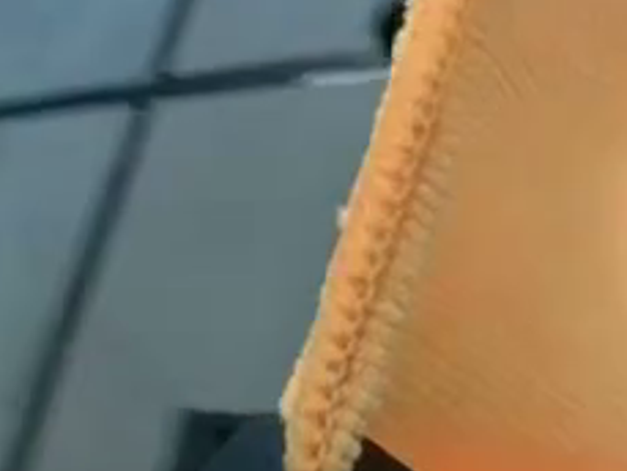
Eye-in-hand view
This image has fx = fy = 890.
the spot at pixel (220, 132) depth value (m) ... 1.9
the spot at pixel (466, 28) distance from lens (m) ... 0.1
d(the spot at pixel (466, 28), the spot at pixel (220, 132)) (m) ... 1.9
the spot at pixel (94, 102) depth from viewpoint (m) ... 2.3
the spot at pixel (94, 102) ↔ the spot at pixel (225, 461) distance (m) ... 2.3
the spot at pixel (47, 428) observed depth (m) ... 1.8
